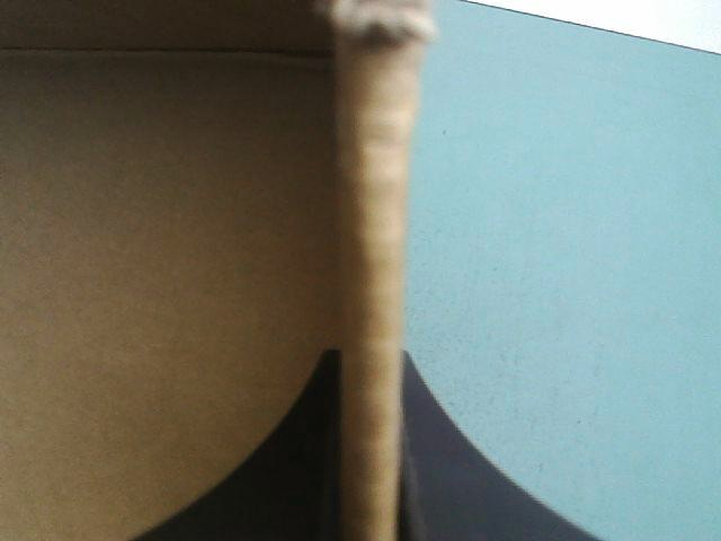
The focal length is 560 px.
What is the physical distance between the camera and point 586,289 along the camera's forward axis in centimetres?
44.3

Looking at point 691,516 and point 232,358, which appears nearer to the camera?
point 232,358

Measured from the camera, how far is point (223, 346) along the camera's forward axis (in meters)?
0.155

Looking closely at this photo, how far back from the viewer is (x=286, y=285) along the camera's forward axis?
15.2 centimetres

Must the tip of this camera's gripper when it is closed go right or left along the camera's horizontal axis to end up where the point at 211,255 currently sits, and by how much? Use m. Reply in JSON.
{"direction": "left", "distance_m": 0.041}

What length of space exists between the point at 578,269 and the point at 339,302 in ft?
1.134

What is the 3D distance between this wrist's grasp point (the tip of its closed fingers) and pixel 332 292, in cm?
3.7

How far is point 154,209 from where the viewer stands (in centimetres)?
14.9

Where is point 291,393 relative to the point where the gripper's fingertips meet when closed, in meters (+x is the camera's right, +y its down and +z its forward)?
(-0.021, 0.010, 0.036)

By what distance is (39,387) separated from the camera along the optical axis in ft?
0.511

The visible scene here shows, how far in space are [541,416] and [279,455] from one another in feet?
1.225

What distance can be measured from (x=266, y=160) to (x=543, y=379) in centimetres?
33.8

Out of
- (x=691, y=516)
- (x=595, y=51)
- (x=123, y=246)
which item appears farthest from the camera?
(x=595, y=51)

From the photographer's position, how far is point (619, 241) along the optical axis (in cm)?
45.8

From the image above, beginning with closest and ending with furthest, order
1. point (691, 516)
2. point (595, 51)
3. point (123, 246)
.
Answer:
point (123, 246), point (691, 516), point (595, 51)

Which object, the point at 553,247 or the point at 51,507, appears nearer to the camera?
the point at 51,507

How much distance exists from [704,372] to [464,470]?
43.8cm

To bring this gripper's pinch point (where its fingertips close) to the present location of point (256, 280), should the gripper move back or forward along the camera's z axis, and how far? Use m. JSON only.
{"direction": "forward", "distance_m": 0.030}

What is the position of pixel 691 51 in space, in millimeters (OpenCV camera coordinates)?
(310, -180, 524)

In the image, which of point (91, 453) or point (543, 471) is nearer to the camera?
point (91, 453)

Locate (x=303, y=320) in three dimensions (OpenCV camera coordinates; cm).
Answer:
(-1.5, 2.1, 15.4)

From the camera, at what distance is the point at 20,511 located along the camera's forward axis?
0.159m

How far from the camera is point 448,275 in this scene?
17.19 inches

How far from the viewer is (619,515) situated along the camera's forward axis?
39.3 cm

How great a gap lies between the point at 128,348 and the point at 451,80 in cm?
40.5

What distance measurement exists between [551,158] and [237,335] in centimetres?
39.1

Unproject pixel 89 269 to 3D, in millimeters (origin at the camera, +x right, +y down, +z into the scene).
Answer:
(-73, 7, 151)
